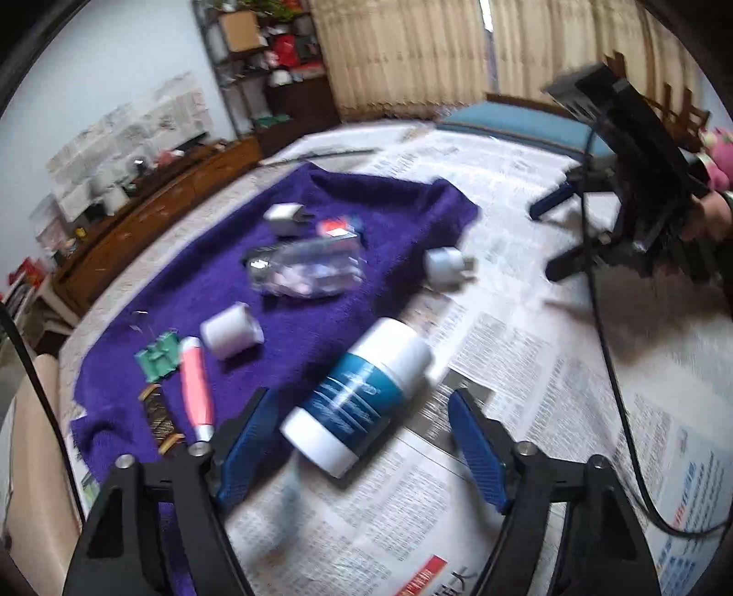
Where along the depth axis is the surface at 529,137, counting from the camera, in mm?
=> 605 mm
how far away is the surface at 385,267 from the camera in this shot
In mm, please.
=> 157 mm
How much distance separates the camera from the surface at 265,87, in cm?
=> 180.3 cm
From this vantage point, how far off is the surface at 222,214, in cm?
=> 37.2 cm
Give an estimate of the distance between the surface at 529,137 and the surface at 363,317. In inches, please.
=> 34.3 in
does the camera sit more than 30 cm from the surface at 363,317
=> no
